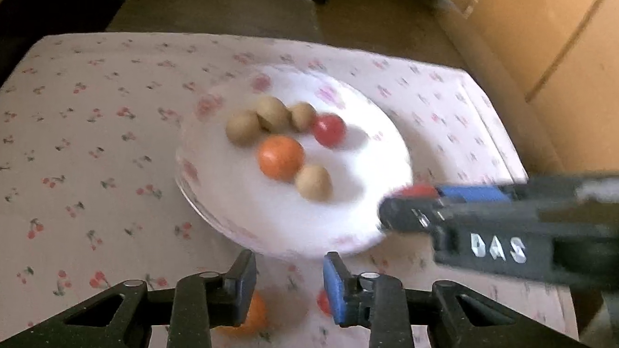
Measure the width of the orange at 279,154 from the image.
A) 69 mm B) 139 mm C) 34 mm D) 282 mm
C
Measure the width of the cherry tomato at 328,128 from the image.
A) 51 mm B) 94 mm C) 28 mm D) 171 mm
C
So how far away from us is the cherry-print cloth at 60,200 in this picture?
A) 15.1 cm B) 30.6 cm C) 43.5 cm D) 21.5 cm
D
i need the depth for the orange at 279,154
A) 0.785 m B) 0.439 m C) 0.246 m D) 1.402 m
C
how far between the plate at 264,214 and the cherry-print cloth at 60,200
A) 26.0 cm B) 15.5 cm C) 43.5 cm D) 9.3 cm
B
